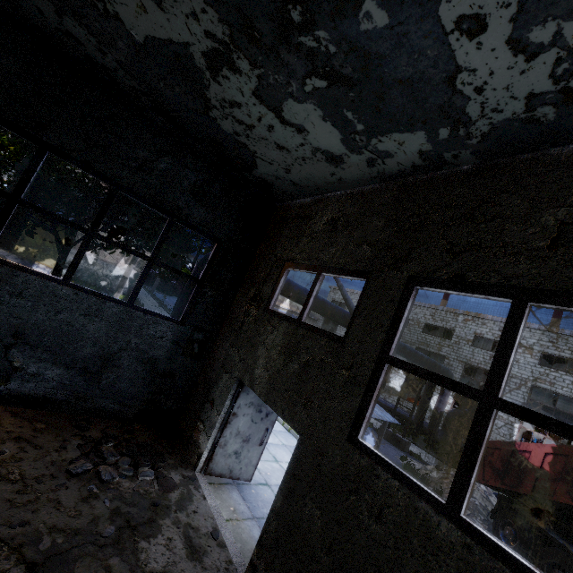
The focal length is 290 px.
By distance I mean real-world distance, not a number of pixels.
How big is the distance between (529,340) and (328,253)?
24211 millimetres

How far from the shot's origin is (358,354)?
4.32 meters

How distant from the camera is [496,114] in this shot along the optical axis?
333 centimetres

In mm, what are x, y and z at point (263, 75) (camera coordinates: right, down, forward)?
(-335, -3093, 4203)

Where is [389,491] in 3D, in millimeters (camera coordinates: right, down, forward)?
(1168, 2342, 3266)

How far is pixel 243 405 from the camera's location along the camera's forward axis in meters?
6.57

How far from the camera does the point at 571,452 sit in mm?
7988

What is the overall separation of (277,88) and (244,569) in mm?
7405

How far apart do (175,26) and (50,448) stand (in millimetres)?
7197

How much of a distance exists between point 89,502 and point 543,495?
37.4 feet

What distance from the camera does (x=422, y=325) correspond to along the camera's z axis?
93.5 feet

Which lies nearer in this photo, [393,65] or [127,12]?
[393,65]

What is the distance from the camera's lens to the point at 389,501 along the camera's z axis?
3.23m

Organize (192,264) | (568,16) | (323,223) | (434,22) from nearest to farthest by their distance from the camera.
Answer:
1. (568,16)
2. (434,22)
3. (323,223)
4. (192,264)

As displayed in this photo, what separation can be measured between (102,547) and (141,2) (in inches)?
291

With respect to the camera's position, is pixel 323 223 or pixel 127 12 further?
pixel 323 223

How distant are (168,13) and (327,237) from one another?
13.9 ft

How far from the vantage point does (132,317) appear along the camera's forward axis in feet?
22.3

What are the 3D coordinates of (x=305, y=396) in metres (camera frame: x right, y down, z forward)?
(0.32, 1.82, 4.76)

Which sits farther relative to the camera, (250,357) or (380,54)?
(250,357)

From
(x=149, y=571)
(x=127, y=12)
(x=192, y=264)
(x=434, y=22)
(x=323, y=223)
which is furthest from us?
(x=192, y=264)

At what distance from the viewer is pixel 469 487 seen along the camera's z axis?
9.18 ft

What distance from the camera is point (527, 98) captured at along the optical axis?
304cm
